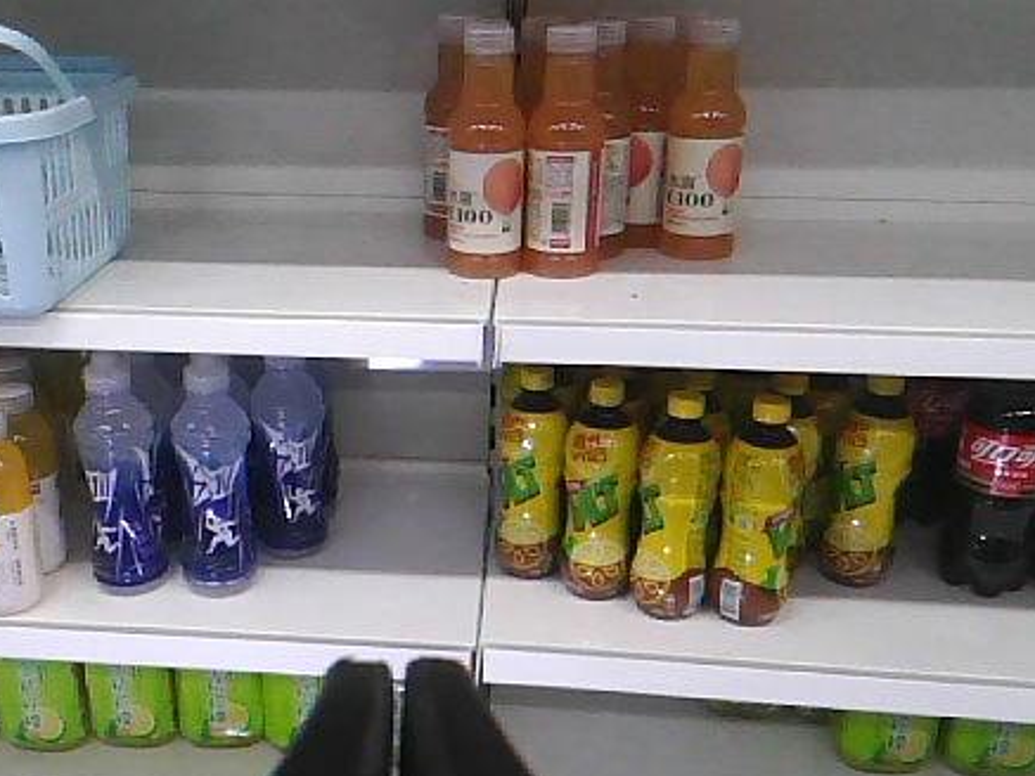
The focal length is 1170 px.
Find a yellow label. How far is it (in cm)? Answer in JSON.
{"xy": [870, 464], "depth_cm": 103.6}
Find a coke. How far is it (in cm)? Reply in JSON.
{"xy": [1012, 419], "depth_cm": 101.8}
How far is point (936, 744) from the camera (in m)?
1.25
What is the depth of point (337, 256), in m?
1.06
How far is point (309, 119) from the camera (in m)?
1.19
